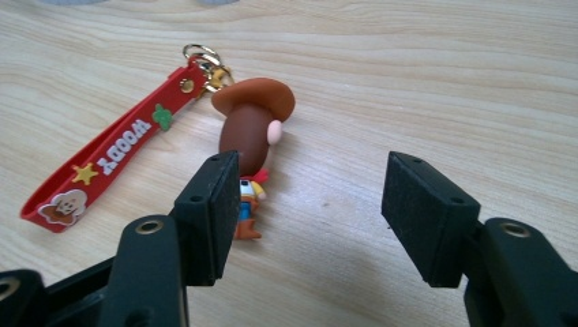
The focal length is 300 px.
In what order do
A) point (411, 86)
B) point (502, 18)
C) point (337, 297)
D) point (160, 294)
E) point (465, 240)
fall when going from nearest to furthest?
point (160, 294) → point (465, 240) → point (337, 297) → point (411, 86) → point (502, 18)

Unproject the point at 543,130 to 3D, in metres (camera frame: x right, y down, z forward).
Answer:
(0.128, -0.017, 0.147)

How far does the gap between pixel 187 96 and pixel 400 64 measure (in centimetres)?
12.8

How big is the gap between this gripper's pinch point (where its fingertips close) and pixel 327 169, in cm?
3.4

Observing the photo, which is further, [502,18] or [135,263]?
[502,18]

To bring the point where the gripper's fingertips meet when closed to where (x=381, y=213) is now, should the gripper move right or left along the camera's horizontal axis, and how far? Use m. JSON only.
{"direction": "right", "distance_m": 0.030}

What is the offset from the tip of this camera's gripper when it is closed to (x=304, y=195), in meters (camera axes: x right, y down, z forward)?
(-0.001, 0.008, 0.025)

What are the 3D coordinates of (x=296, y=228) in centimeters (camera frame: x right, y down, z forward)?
(0.3, 2.8, 12.9)

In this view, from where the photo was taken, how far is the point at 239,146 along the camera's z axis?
11.7 cm

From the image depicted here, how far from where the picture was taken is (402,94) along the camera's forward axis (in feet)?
0.55

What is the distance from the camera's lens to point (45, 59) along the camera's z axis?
0.695ft

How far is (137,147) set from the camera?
15.3 centimetres

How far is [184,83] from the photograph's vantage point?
16.3 centimetres

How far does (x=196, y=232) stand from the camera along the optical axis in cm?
6.9

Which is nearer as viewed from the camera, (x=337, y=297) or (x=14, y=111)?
(x=337, y=297)

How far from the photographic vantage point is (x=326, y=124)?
160 millimetres

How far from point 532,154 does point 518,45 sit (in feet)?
0.28

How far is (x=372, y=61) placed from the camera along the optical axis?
0.600 ft

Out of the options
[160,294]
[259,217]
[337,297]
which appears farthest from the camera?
[259,217]

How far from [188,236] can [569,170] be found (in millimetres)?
166

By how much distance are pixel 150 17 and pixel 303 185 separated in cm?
19.3

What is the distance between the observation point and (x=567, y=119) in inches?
5.89

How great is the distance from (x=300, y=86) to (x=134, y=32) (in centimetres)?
14.1

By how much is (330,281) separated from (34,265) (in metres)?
0.13

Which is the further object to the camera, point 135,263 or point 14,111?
point 14,111

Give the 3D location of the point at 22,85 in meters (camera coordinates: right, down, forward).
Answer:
(-0.178, -0.052, 0.198)

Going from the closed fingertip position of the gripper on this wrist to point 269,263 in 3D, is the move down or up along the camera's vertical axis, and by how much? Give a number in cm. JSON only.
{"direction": "down", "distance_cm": 3.5}
